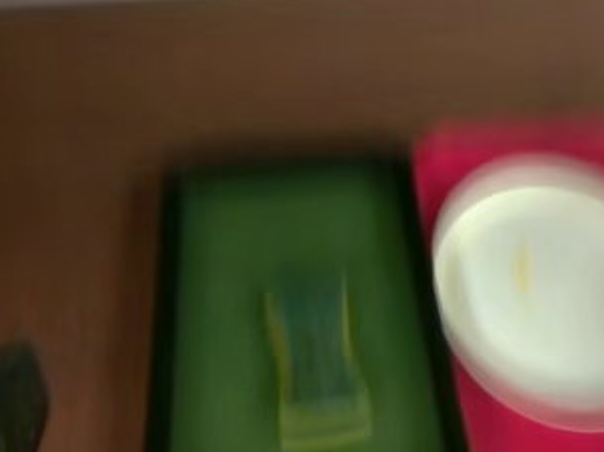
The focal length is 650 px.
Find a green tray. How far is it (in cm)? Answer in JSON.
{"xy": [266, 220], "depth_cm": 49.6}
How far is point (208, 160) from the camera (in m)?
0.53
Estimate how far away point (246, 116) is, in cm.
56.4
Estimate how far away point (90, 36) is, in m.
0.61
